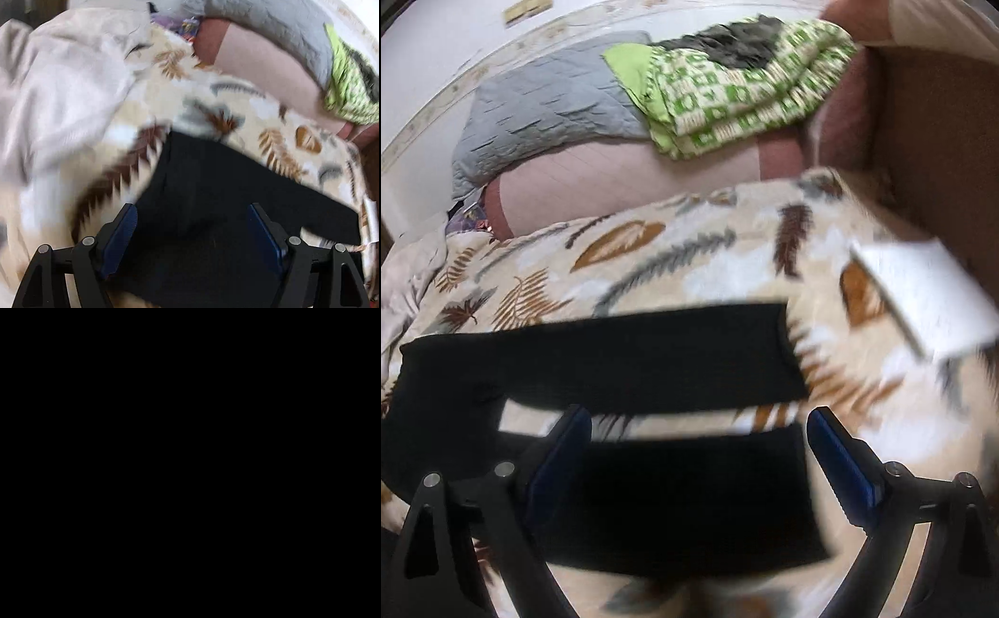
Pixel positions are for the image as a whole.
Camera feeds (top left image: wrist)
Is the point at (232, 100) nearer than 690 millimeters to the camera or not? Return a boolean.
true
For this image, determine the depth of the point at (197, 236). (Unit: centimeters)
19.0
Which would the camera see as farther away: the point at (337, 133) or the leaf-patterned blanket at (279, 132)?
point at (337, 133)
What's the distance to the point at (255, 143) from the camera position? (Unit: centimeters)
34.0
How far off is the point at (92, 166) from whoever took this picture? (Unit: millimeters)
200
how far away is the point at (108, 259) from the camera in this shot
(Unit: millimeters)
64
